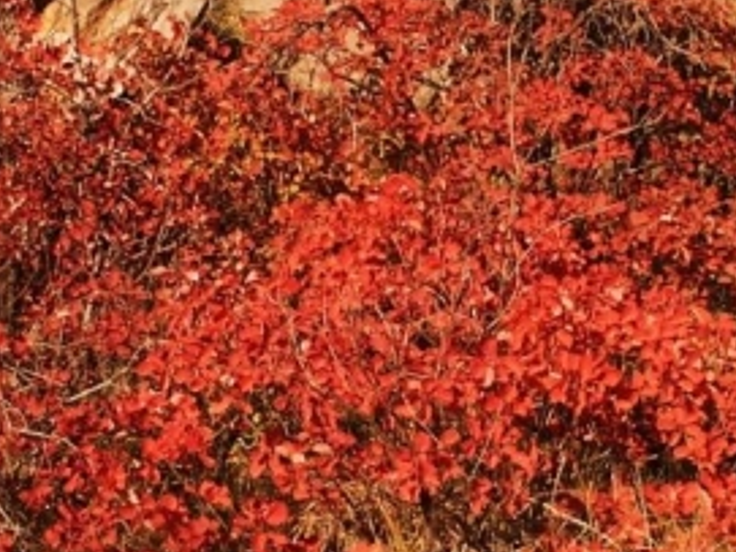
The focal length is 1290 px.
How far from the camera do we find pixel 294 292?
5.02 m

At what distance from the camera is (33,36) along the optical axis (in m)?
7.31

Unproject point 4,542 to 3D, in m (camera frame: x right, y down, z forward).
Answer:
(-1.17, 0.85, 4.26)

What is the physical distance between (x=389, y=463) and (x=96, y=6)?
4.34m

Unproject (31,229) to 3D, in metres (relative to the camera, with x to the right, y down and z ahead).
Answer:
(-1.44, -0.20, 5.55)

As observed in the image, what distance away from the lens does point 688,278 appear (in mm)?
6273

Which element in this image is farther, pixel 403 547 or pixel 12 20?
pixel 12 20

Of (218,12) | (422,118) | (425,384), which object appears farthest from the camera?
(218,12)

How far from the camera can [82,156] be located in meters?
5.86

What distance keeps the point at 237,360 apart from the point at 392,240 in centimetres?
102

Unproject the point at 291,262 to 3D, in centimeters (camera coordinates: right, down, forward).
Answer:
(-30, -6, 514)

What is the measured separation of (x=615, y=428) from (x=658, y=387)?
24 centimetres

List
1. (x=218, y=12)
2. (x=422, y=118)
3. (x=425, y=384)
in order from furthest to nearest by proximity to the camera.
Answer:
(x=218, y=12), (x=422, y=118), (x=425, y=384)

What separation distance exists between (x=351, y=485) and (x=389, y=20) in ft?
9.62

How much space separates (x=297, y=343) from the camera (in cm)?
437

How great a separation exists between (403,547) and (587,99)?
2.87m

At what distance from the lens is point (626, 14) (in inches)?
265

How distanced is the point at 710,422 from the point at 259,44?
335 centimetres

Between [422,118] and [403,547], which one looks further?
[422,118]

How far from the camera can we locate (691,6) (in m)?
6.63

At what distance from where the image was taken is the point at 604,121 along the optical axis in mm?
6017

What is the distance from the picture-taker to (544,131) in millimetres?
6069

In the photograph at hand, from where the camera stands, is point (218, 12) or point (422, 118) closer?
point (422, 118)
